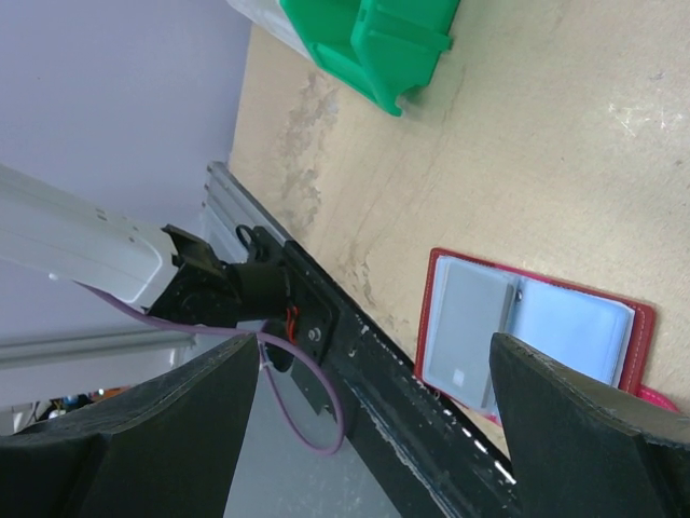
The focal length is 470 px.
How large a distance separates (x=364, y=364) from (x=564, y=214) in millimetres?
226

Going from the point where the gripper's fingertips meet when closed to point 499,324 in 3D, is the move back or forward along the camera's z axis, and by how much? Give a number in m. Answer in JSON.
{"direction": "forward", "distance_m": 0.141}

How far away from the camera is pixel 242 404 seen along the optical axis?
13.1cm

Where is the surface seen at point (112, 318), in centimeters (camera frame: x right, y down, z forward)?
(-36.5, 9.5, 76.0)

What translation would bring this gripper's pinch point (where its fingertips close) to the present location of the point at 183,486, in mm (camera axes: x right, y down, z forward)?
(-40, 16, -55)

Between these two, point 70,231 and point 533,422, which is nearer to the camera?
point 533,422

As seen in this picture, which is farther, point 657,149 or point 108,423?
point 657,149

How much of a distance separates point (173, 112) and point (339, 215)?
352mm

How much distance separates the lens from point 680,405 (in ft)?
0.693

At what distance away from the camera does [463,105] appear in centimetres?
32.0

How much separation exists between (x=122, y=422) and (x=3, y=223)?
327mm

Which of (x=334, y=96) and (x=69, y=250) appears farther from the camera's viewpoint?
(x=334, y=96)

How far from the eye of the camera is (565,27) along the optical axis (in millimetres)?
256

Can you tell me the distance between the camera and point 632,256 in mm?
229

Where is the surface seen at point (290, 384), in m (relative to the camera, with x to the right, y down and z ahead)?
(-0.060, 0.142, 0.531)

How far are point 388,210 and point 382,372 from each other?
138 millimetres

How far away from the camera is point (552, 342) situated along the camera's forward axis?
259mm

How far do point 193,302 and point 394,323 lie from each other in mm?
183

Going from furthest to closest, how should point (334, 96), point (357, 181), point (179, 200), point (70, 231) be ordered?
1. point (179, 200)
2. point (334, 96)
3. point (357, 181)
4. point (70, 231)

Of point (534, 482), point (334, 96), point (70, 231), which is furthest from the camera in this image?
point (334, 96)

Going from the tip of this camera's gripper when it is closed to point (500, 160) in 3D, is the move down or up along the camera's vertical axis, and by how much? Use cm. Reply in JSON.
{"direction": "up", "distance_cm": 9.2}

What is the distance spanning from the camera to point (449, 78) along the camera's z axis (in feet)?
1.085

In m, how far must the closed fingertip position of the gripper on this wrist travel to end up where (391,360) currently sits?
0.248

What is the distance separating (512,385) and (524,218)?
18.6 centimetres

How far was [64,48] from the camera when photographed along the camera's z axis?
57.1cm

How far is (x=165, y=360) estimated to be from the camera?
83.9 cm

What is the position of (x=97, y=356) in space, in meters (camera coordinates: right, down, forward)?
(-0.392, 0.156, 0.767)
